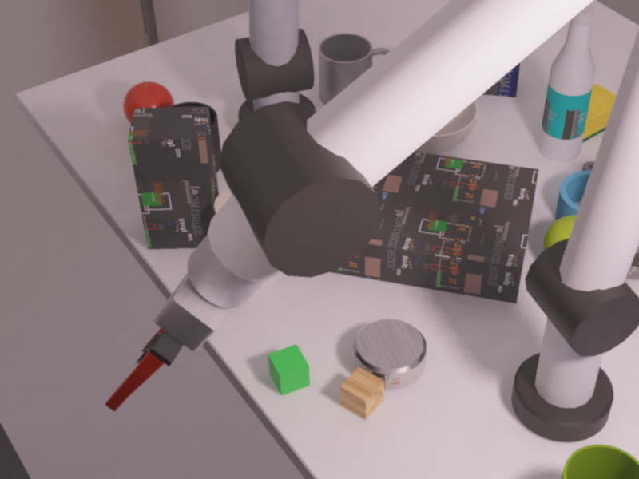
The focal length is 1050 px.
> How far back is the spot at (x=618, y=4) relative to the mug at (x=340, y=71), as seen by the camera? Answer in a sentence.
The additional distance from the camera to the spot at (x=618, y=4), beyond the mug at (x=340, y=71), is 2.00 meters.
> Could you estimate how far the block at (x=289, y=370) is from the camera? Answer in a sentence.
Judging by eye, the block at (x=289, y=370) is 1.18 meters from the camera.
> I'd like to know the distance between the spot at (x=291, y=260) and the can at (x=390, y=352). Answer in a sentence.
The segment joining the spot at (x=291, y=260) and the can at (x=390, y=352) has a length of 0.53 meters.
